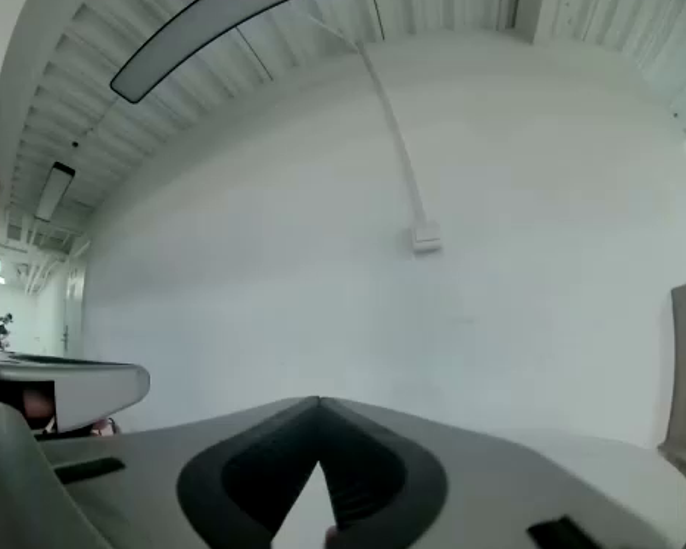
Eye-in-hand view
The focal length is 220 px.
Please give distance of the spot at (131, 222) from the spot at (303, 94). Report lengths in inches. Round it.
55 inches
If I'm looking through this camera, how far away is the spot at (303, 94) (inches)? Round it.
35 inches
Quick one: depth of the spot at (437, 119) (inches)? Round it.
28 inches
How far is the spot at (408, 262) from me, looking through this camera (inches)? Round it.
26 inches
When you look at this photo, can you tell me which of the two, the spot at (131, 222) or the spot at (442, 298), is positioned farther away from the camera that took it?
the spot at (131, 222)
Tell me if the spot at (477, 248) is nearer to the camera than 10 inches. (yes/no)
no
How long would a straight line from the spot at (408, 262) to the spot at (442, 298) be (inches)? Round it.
6 inches
